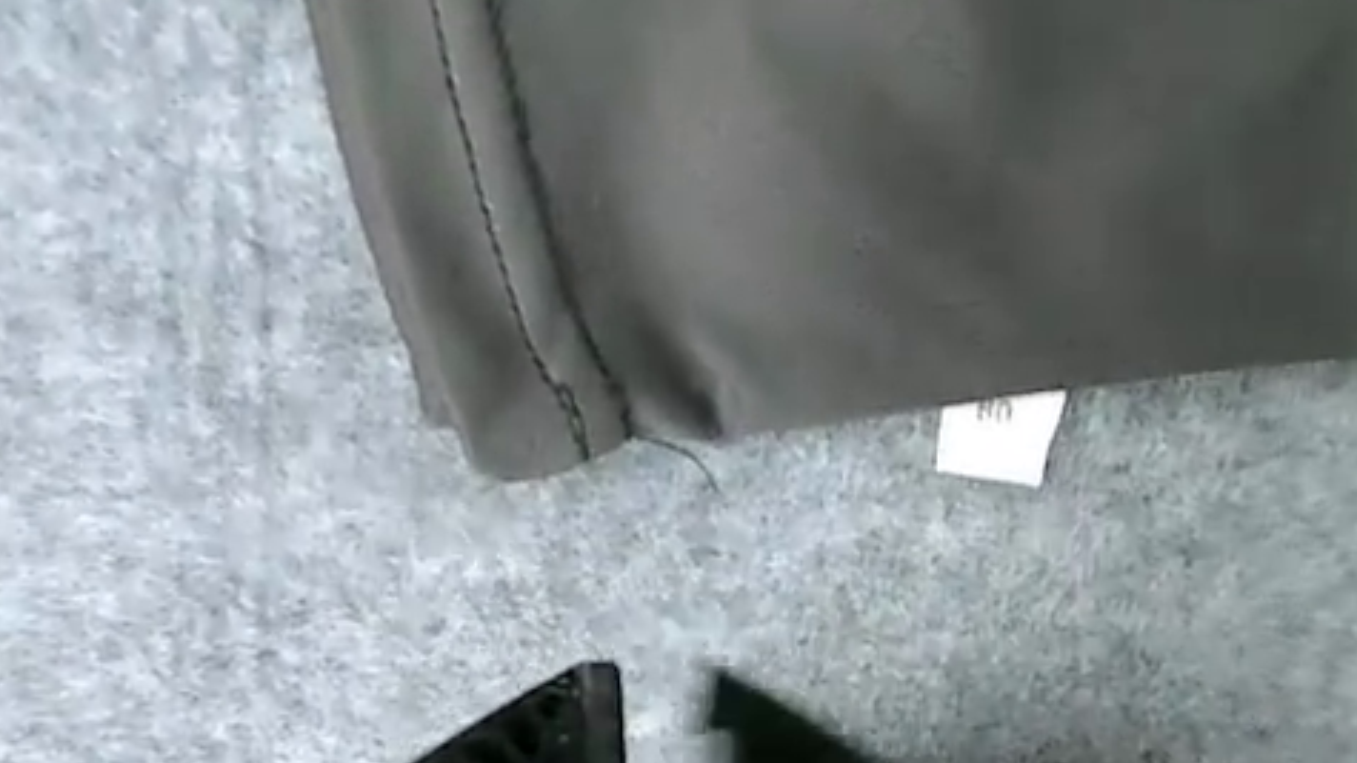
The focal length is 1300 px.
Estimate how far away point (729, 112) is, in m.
0.164
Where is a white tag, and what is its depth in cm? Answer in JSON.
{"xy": [1009, 435], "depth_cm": 18.3}
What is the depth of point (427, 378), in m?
0.180
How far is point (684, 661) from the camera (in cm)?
19.9
